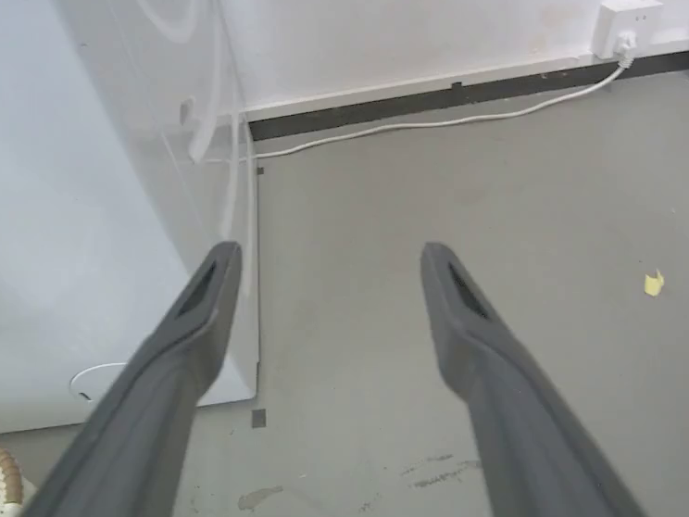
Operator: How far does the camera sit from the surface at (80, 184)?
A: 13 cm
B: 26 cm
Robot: B
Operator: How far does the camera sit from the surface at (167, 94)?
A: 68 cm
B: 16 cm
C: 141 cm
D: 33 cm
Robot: D
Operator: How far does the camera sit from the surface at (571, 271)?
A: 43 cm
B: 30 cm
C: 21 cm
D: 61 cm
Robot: D
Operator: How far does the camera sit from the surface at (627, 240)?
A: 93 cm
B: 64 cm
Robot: B
